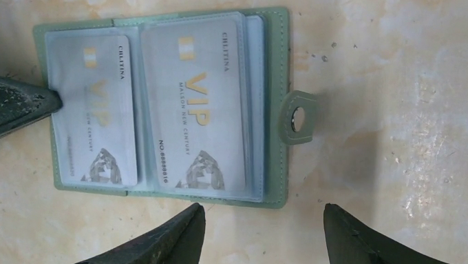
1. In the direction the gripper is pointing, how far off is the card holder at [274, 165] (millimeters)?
27 mm.
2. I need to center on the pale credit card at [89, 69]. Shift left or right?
Left.
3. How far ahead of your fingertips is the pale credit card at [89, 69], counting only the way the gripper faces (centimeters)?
7 cm.
